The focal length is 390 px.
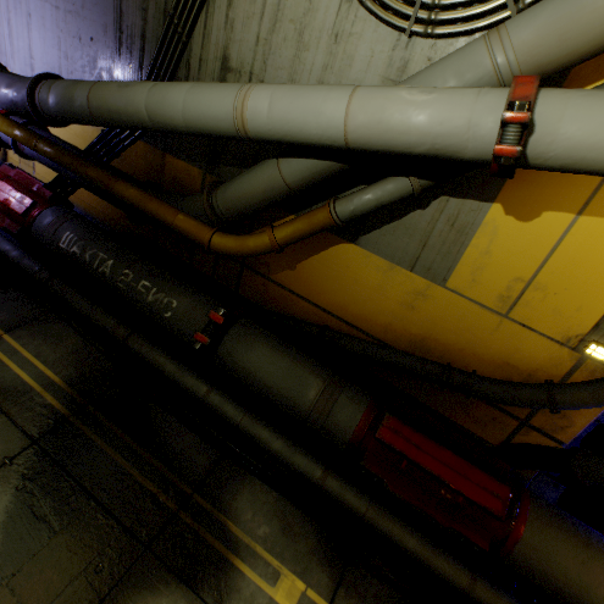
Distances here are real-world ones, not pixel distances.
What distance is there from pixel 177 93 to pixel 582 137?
321cm

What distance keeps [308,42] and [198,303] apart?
3.19m

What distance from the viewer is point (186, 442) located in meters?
4.23

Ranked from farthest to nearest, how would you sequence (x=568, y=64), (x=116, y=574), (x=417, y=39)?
(x=417, y=39)
(x=116, y=574)
(x=568, y=64)

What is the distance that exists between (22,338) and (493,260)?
17.7 ft

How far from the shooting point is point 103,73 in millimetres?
5234

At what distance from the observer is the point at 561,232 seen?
365 centimetres

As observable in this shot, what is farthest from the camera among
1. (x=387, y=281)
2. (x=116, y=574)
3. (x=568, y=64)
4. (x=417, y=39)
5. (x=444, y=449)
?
(x=387, y=281)

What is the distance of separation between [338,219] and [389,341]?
1.90 m

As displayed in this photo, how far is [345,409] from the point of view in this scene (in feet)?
14.0

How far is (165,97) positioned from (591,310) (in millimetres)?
4502

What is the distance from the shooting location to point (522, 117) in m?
2.23

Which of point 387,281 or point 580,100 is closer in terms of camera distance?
point 580,100

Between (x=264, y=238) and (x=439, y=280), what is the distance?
1967mm

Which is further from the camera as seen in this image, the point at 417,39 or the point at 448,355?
the point at 448,355

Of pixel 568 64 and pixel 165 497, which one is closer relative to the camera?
pixel 568 64

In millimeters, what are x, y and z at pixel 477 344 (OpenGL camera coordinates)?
(1925, -446, -4487)

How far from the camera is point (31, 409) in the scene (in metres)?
3.99

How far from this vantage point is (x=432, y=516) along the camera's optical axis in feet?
12.8

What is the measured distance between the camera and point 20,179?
5.81m

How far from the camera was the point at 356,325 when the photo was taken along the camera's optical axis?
201 inches

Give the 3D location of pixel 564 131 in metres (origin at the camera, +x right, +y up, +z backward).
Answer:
(1.56, 1.03, -2.34)

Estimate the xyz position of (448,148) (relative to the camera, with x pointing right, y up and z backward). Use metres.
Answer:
(1.01, 1.07, -2.69)
